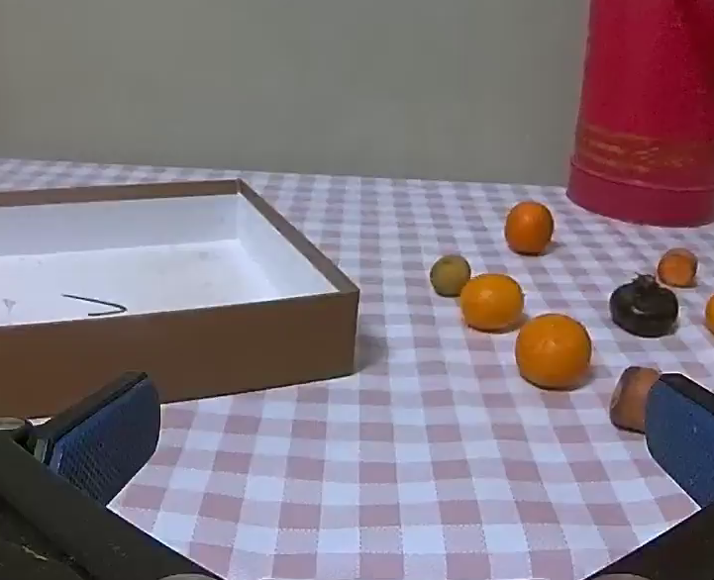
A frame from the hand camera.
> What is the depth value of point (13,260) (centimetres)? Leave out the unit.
45.5
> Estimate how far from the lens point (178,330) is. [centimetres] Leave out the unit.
31.6
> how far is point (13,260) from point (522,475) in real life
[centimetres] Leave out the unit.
34.9
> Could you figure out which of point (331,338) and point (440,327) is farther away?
point (440,327)
